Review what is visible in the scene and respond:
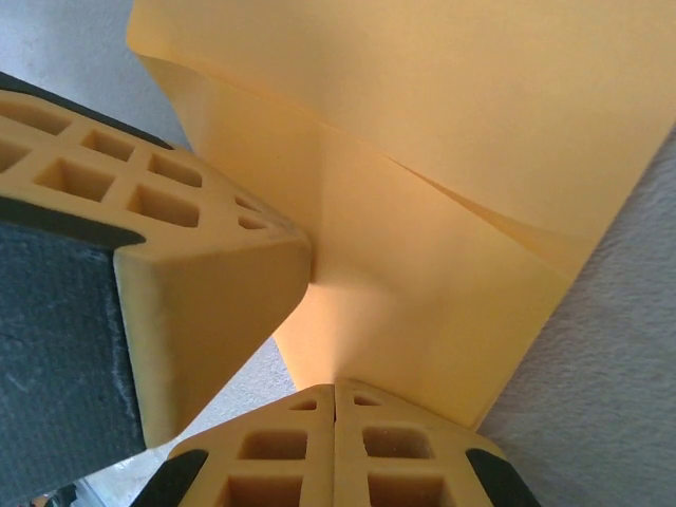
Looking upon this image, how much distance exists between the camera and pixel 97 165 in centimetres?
6.4

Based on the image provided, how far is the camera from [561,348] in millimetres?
60

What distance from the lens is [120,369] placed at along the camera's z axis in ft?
0.171

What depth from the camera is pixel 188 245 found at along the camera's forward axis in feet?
0.178

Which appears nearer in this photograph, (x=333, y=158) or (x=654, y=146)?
(x=654, y=146)

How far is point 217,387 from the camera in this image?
0.219 ft

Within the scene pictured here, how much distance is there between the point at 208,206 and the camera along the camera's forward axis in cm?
7.0

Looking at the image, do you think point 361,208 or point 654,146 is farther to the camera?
point 361,208

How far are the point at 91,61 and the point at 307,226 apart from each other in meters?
0.084

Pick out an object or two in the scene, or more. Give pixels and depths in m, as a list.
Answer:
- paper [454,211]: 0.061 m

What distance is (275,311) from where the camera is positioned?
7.5 cm

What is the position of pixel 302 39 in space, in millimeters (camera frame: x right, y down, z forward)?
(-5, -35, 68)

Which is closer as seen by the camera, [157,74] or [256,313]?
[256,313]

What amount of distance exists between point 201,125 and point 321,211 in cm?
3.4

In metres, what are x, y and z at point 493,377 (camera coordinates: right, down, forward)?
(0.025, 0.020, 0.067)

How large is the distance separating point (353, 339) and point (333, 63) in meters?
0.050

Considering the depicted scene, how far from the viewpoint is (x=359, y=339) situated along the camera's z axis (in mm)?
81

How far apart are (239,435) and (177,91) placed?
0.233 feet
